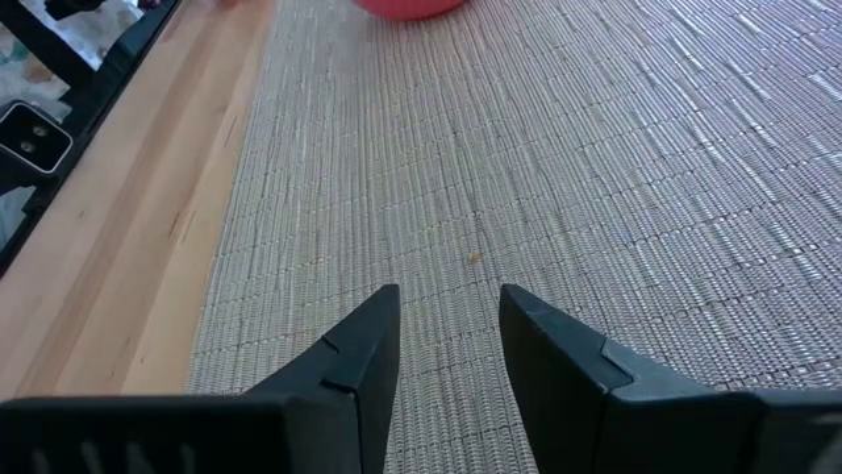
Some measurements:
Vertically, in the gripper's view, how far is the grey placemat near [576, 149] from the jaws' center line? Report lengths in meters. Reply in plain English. Relative to where the jaws point in the wrist view, the grey placemat is 0.026 meters up.
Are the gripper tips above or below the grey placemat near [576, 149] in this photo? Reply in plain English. In the photo, the gripper tips are below the grey placemat near [576, 149].
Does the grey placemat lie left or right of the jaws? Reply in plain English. To bring the tool in line with the grey placemat, nudge it right.
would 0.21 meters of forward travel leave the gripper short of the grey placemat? nope
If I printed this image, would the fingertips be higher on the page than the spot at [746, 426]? Yep.
